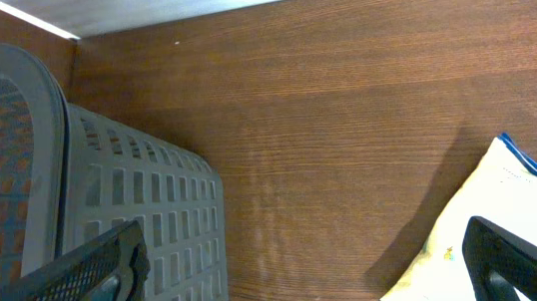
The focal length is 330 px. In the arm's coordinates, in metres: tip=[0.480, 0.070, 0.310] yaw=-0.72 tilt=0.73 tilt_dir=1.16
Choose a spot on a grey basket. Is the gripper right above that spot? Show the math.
Grey basket: pixel (138, 179)
Where the gripper would land: (372, 208)
Offset right in the image ≈ -0.188 m
Offset up in the image ≈ 0.024 m
Image right, in the arm's axes = (cos(yaw), sin(yaw)) = (cos(-0.72), sin(-0.72)) = (0.752, -0.659)
Image up, in the arm's axes = (-sin(yaw), cos(yaw)) = (0.659, 0.752)
Move = offset right * image right + offset up * image up = -0.188 * (0.752, -0.659) + 0.024 * (0.659, 0.752) = (-0.126, 0.142) m
New position = tip + move = (0.480, 0.070) + (-0.126, 0.142) = (0.354, 0.212) m
Distance to move = sqrt((-0.126)^2 + 0.142^2) = 0.190 m
Lined up (within 0.02 m)? 0.190 >= 0.02, so no
